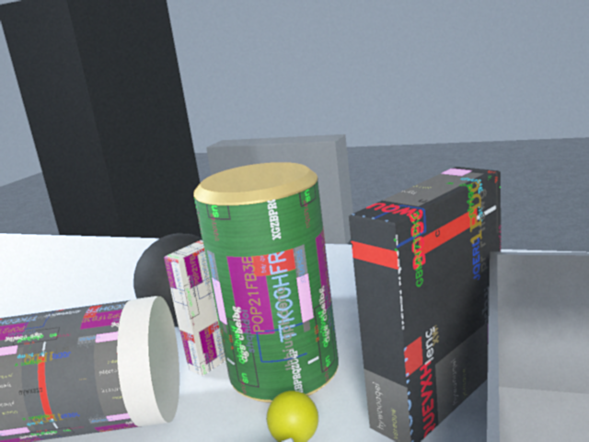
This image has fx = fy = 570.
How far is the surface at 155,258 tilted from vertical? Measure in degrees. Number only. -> 52
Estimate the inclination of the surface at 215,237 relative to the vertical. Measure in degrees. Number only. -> 0
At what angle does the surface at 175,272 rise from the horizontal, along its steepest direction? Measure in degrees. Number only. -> 89
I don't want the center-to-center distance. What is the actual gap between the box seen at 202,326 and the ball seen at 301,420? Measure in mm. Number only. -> 73
